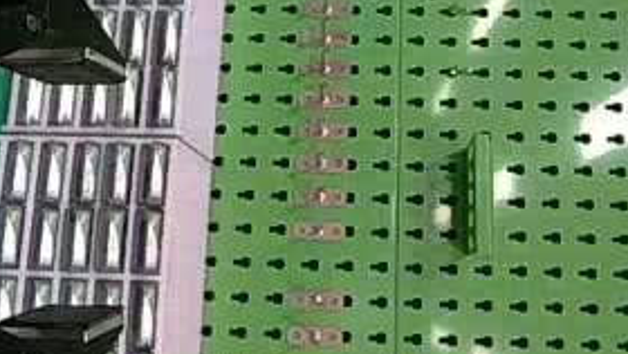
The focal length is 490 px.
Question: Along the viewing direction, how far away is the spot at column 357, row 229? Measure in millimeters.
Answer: 705 mm.

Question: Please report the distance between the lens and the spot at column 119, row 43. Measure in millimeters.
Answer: 614 mm.

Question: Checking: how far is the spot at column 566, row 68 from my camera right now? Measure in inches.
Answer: 28.6 in.

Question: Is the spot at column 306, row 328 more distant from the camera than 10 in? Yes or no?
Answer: Yes.

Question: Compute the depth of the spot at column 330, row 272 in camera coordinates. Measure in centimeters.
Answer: 69.8 cm.

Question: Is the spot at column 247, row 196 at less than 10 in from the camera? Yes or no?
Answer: No.

